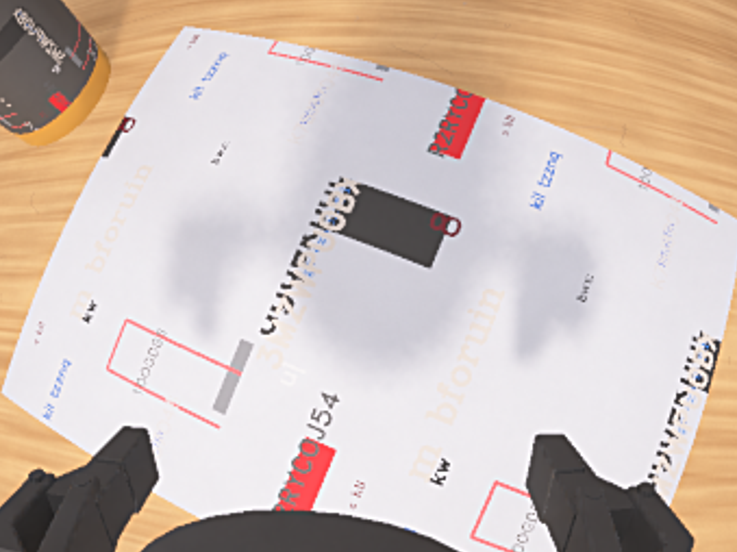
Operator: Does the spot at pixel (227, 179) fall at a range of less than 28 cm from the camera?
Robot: yes
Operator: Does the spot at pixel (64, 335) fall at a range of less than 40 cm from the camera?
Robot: yes
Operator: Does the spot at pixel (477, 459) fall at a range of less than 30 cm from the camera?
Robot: yes
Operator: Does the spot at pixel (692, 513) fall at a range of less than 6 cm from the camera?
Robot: no
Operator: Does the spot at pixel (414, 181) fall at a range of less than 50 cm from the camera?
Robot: yes
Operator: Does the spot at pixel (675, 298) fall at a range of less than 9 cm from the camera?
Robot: no
